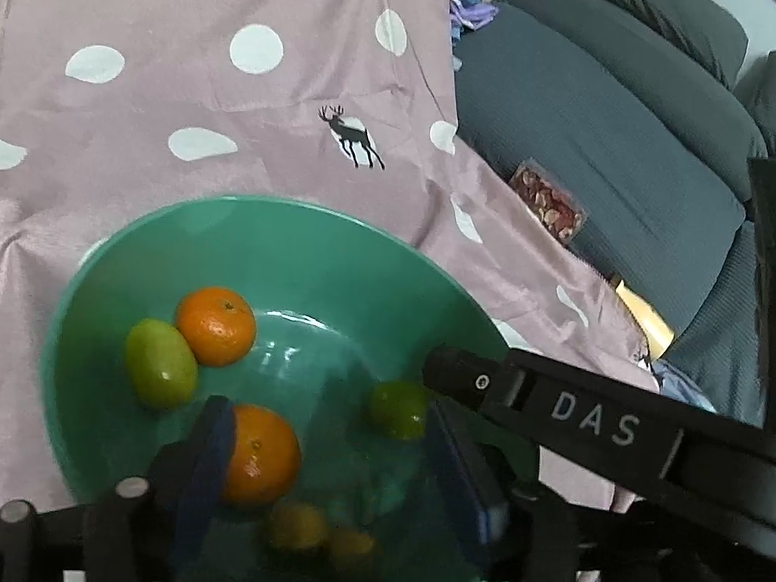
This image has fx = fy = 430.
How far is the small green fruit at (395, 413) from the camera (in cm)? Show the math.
True span ≈ 3.2 cm
Edge pixels: (391, 438), (401, 379)
Span in pixels = √((401 − 391)² + (438 − 379)²) = 60 px
Distance from the camera = focal length × true span ÷ span in pixels = 430 × 3.2 ÷ 60 = 22.9 cm
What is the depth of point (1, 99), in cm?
27.4
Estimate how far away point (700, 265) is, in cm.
49.1
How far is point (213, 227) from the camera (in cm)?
20.4
